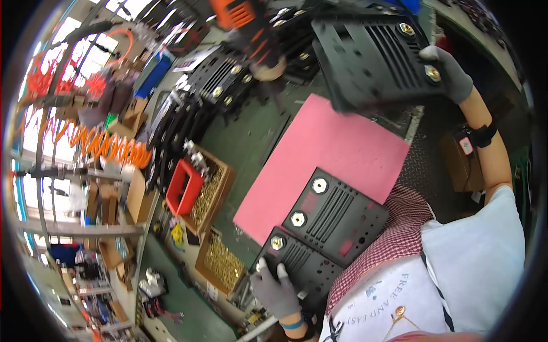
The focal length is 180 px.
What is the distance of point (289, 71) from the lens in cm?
40.7

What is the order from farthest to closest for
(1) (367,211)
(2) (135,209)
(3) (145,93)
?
(3) (145,93) > (2) (135,209) > (1) (367,211)

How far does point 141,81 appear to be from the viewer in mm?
669

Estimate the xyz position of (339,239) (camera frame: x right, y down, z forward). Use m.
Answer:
(0.137, 0.145, 0.332)

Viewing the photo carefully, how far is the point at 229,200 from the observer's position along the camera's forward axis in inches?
17.76

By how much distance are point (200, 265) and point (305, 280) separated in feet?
1.274

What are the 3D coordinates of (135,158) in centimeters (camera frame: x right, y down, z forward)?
(-40.8, -3.5, 39.5)

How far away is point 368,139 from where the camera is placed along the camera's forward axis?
0.354 metres

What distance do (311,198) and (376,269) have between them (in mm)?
200

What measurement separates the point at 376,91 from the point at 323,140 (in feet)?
0.698

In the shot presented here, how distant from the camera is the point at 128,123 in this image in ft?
2.323

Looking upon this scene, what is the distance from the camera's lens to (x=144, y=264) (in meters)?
0.598

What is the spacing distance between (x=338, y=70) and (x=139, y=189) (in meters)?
0.777

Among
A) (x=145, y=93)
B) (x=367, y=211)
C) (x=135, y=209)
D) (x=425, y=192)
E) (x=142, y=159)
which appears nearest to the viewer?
(x=367, y=211)

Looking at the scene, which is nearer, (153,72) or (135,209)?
(135,209)

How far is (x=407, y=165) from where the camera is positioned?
0.885 m

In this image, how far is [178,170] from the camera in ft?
1.511

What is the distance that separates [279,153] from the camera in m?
0.417

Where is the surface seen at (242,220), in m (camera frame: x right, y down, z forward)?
(-0.080, 0.125, 0.423)

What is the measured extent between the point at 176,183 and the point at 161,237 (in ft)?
1.224

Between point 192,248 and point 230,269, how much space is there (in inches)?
8.22

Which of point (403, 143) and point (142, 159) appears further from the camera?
point (142, 159)
